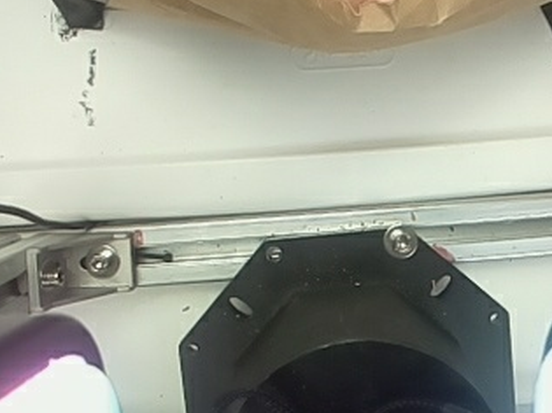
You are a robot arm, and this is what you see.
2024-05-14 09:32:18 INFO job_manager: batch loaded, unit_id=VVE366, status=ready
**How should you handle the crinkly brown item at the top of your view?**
Gently, to avoid tearing it.

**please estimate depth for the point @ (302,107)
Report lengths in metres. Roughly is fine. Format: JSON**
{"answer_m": 0.28}

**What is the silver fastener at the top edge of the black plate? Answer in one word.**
Screw

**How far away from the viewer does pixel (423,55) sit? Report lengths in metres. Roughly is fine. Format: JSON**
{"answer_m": 0.27}

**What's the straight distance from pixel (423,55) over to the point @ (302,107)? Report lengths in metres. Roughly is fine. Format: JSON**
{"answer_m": 0.06}

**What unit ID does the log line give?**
The unit ID in the log is VVE366.

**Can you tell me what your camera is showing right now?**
A black angular plate sits against a silver metal rail with a bracket bolted on at the left, in front of a white surface with crinkled brown paper-like material at the top.

